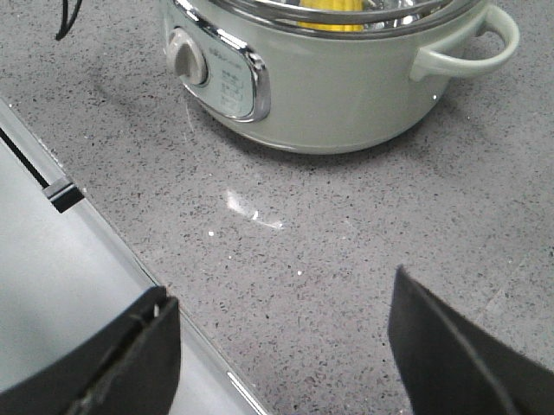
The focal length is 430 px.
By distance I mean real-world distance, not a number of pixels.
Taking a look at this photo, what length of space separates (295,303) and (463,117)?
237mm

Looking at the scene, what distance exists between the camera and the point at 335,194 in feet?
1.136

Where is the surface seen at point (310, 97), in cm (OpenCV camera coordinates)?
(2.4, -6.6, 28.1)

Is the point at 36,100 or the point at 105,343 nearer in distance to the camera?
the point at 105,343

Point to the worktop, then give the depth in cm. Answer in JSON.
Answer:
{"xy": [346, 225], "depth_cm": 33.3}

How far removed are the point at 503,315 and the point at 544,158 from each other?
0.511 feet

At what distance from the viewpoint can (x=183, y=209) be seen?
1.088ft

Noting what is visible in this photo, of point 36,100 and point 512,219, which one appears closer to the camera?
point 512,219

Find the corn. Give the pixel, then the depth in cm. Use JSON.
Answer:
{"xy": [332, 27], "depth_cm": 24.4}

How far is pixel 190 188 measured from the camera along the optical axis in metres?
0.341

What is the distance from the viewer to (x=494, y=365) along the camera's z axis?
2.87 inches

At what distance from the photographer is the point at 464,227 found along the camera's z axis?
0.338 meters

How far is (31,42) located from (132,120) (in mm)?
141

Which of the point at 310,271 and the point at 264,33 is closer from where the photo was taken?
the point at 264,33

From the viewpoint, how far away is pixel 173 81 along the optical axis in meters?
0.396

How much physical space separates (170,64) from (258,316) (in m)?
0.184

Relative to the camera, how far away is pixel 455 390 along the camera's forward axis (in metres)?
0.078

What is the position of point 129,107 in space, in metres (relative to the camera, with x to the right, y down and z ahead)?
(-0.128, -0.079, 0.379)

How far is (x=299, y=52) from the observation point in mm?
252
